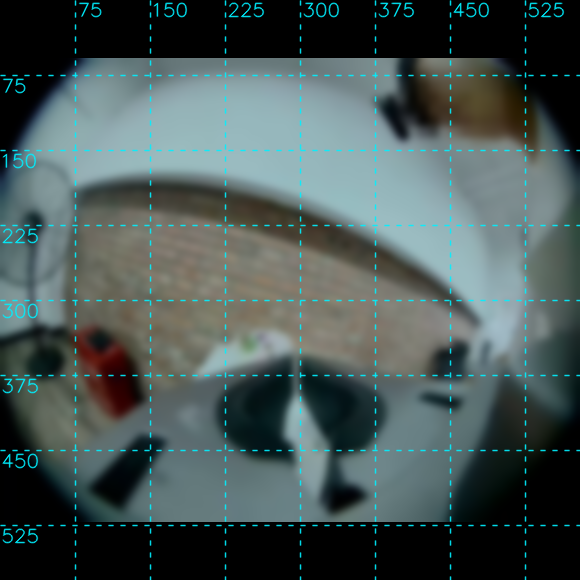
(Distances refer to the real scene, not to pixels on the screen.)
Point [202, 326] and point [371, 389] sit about 27.1 inches from each other.
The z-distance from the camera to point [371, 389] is 2.1 inches.
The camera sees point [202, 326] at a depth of 22.0 inches.
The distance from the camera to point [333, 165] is 18.3 inches.
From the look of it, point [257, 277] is 23.2 inches from the camera.
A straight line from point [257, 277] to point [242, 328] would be 9.5 inches long.
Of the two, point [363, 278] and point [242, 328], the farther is point [363, 278].
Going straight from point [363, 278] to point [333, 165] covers 22.5 inches.
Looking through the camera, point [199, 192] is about 19.9 inches away.
